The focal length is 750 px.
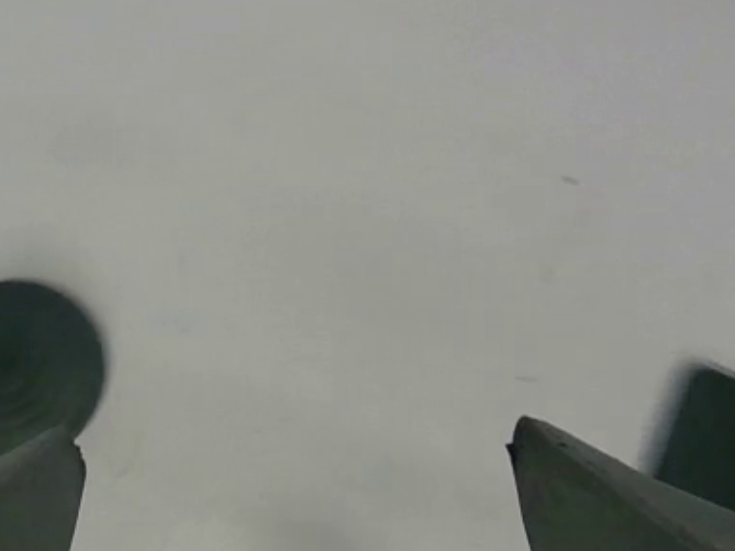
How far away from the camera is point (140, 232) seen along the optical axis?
455mm

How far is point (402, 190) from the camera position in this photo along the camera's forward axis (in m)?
0.475

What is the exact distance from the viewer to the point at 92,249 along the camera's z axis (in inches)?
17.68

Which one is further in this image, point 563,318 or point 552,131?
point 552,131

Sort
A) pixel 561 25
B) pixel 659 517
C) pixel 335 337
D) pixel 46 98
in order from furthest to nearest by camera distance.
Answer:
pixel 561 25, pixel 46 98, pixel 335 337, pixel 659 517

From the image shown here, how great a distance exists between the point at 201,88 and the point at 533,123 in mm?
213

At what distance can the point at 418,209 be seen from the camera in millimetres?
471

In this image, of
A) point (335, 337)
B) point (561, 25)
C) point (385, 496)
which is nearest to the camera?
point (385, 496)

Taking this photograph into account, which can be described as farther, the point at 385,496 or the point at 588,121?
the point at 588,121

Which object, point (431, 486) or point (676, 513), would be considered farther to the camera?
point (431, 486)

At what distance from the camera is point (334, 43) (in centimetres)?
50.5

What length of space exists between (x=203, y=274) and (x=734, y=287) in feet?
1.048

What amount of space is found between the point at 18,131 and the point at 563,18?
0.364 m

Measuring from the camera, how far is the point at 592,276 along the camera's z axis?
0.464 meters

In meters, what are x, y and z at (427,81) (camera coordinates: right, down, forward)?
(0.038, -0.124, 0.501)

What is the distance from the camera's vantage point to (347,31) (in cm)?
50.9

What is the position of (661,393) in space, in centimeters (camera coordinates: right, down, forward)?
(17.0, 6.9, 44.4)

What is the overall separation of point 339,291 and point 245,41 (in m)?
0.183

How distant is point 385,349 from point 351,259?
59 mm

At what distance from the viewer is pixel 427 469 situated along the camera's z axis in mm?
420

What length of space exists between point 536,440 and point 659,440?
333mm

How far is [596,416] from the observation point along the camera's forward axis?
1.433 feet

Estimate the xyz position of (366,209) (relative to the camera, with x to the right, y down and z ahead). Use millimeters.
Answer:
(-1, -40, 469)
